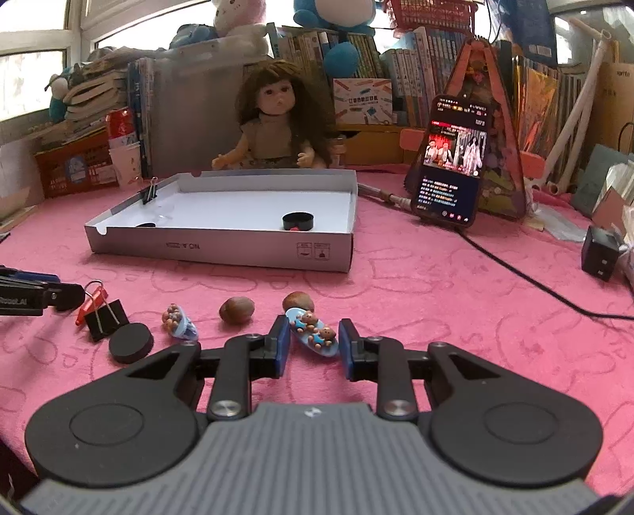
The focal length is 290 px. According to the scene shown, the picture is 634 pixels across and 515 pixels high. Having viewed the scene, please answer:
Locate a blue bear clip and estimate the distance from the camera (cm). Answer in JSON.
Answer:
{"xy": [315, 332], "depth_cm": 14.9}

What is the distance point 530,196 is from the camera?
1.175 feet

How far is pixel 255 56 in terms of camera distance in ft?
1.700

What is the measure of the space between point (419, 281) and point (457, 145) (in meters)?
0.196

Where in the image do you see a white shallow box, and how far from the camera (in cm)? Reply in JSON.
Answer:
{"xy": [222, 251], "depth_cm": 25.1}

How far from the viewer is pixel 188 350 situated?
0.279 feet

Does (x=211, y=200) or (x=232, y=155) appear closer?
(x=211, y=200)

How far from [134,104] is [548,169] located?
0.906m

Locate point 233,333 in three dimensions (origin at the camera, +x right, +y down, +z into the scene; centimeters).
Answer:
(-5.2, 5.3, 18.5)

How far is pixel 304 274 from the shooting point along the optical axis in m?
0.245

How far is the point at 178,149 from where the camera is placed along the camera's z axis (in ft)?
1.916

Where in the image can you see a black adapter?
(600, 253)

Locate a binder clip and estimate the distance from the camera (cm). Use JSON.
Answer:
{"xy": [105, 317], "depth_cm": 17.3}

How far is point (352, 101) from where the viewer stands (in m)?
0.531

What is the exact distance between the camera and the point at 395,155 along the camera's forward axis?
559 millimetres

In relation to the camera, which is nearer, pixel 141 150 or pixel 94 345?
pixel 94 345

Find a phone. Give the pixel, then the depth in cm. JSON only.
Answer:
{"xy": [451, 162], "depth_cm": 31.6}

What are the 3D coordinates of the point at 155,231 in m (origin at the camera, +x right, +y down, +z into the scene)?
(-0.149, -0.019, 0.251)

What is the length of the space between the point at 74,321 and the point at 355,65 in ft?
2.015

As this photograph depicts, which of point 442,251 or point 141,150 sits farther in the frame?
point 141,150

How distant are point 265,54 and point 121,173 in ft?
1.357

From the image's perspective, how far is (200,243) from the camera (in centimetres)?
25.0
